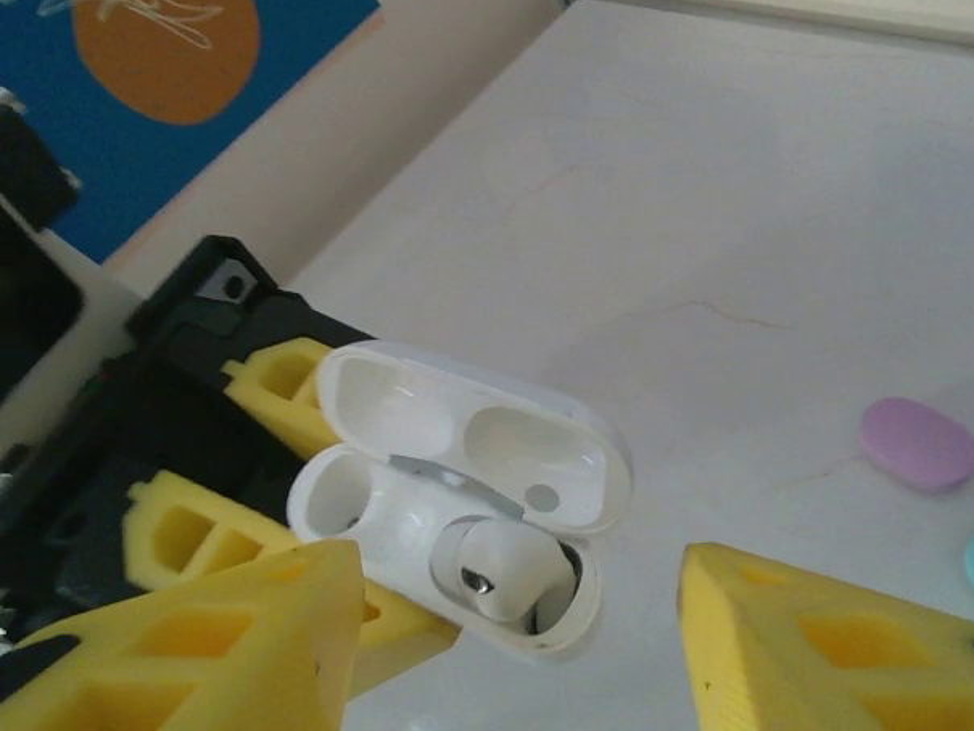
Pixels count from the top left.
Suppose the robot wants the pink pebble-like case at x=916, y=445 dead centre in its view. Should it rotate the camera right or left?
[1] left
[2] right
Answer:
2
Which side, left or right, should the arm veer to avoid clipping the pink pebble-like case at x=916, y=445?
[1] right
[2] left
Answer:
2
